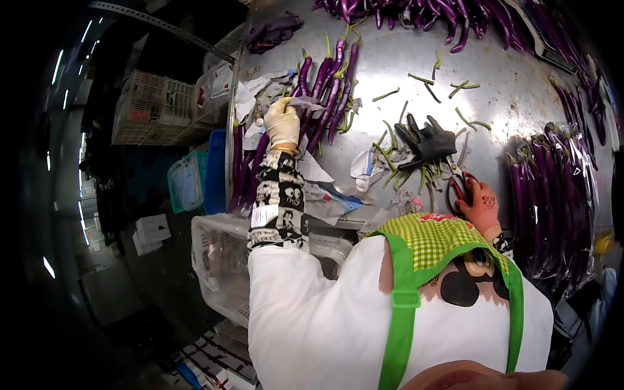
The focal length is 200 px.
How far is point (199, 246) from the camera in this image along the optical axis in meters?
0.66

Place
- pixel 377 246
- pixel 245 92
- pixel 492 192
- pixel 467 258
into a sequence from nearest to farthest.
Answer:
pixel 467 258
pixel 377 246
pixel 492 192
pixel 245 92

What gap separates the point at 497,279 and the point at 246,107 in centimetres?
74.3

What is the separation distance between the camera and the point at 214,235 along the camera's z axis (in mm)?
720

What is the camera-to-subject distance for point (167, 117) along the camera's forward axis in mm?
1007

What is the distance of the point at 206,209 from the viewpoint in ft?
4.21

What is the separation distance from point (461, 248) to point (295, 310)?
0.21 metres

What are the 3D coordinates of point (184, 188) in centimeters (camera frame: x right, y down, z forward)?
(-115.1, -7.8, 136.8)

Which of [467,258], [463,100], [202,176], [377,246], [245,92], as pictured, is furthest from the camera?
[202,176]

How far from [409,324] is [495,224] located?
0.35m

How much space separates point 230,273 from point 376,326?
812mm

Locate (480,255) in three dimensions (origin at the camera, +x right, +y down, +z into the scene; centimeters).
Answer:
(21.2, 7.8, 19.7)

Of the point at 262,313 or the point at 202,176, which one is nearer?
the point at 262,313

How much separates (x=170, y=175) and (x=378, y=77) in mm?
1865

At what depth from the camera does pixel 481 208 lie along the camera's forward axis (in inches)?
13.06

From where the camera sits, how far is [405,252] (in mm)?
218

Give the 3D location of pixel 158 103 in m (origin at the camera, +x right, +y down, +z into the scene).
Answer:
(-1.130, -0.647, 0.893)

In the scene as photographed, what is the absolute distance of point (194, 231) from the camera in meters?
0.64

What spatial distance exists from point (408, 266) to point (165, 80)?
1691mm

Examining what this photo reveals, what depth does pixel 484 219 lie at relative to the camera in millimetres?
324

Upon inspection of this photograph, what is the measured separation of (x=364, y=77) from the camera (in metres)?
0.47

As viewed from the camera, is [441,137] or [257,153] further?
[257,153]

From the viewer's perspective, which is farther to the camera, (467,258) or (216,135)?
(216,135)
